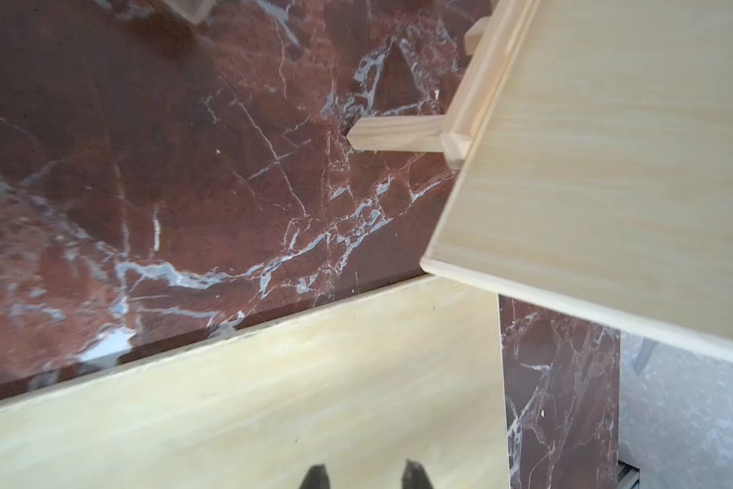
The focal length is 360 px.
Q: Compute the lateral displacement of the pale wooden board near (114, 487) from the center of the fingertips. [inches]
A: left: 4.4 inches
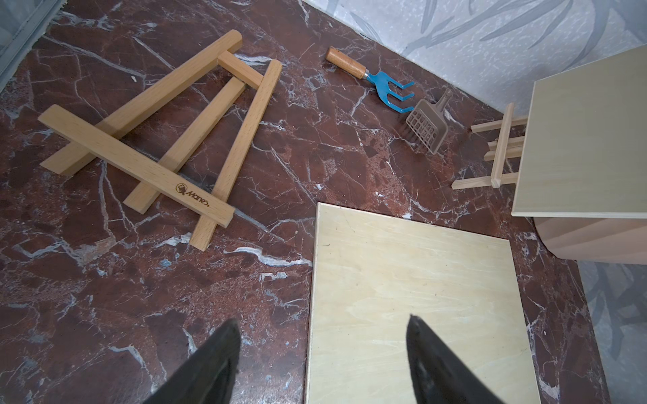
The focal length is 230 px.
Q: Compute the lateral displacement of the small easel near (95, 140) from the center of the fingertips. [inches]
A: left: 8.8 inches
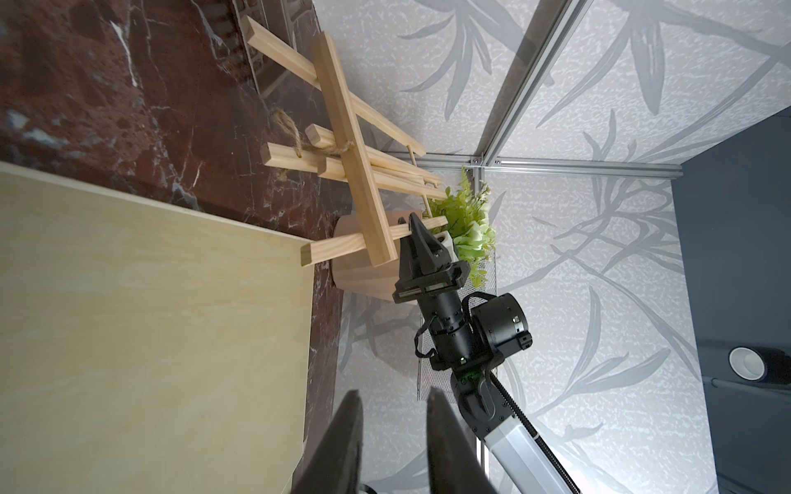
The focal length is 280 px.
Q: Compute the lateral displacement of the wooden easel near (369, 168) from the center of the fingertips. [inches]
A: left: 0.9 inches
